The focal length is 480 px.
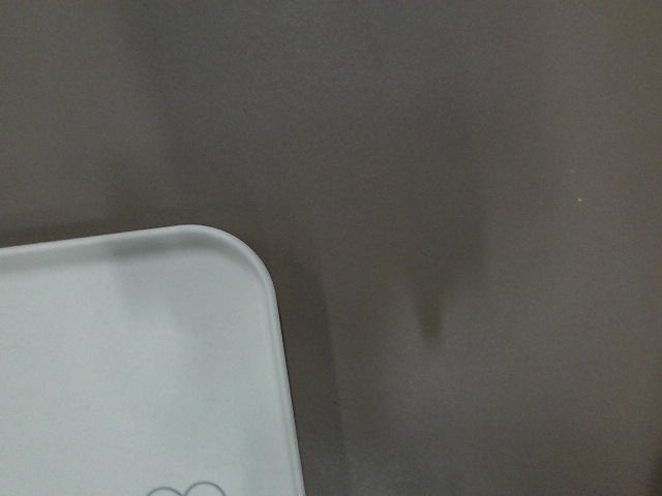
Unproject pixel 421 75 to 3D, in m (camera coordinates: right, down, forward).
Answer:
(0.037, -0.070, 0.197)

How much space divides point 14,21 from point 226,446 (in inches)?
8.00

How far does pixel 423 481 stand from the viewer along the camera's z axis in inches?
8.90

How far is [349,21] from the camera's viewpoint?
19.4 cm

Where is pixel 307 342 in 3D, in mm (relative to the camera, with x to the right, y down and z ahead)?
(-11, 43, 216)

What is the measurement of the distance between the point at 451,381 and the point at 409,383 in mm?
19

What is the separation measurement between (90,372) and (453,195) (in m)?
0.179

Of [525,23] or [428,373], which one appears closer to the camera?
[525,23]

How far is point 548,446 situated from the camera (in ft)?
0.734

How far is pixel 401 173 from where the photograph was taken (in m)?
0.204

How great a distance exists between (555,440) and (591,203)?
111mm

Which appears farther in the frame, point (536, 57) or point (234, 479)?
point (234, 479)

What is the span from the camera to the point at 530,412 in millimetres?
221

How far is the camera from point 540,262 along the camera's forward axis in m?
0.210

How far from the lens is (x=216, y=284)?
0.208 meters

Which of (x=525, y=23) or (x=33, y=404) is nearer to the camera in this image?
(x=525, y=23)

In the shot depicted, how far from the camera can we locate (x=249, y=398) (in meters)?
0.216

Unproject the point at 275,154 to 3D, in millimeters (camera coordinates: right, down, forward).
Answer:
(-24, -39, 202)

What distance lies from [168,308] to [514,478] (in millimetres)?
180

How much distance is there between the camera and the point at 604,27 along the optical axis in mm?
194
